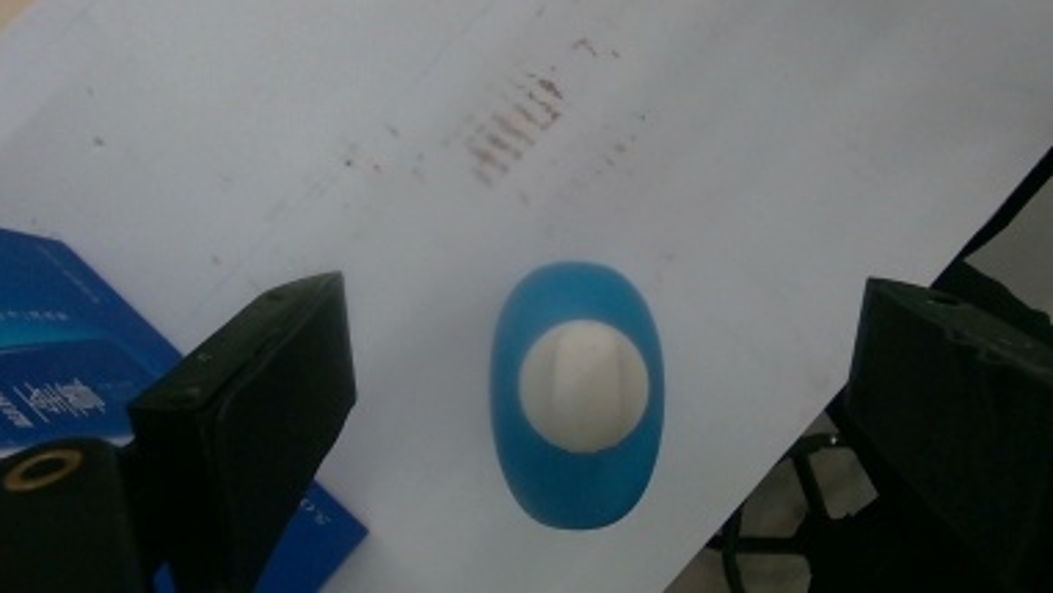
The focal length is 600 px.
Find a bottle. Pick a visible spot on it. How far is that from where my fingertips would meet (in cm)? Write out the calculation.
Where the fingertips would meet: at (589, 302), depth ≈ 11.4 cm
Bottle: at (577, 412), depth ≈ 14.3 cm
Forward = object depth − fingertip depth = 14.3 − 11.4 = 2.9 cm
Right of the fingertips ≈ 0.0 cm
Down from the fingertips ≈ 2.8 cm
Total distance = √(forward² + right² + down²) = √(2.9² + 0.0² + 2.8²) = 4.0 cm
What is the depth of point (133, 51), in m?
0.355
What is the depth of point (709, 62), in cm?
35.3
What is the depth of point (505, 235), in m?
0.343
